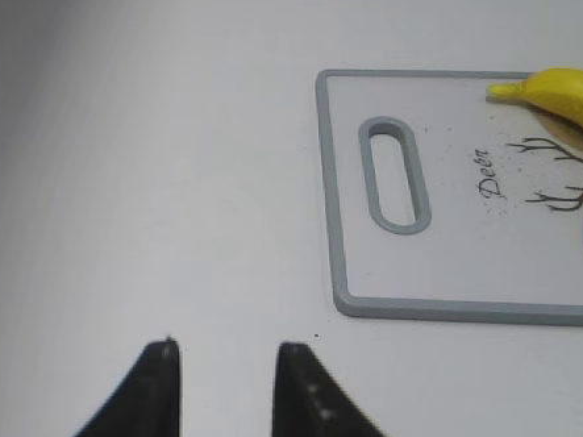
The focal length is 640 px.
To line up with the cutting board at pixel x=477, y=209, the gripper must shift right.
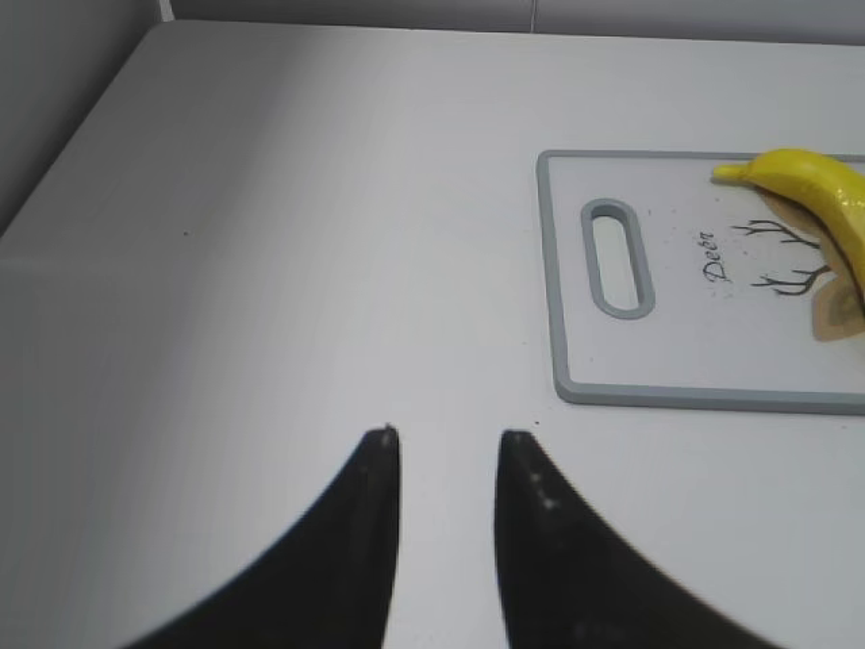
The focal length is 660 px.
To line up with the cutting board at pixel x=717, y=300, the gripper must shift right.
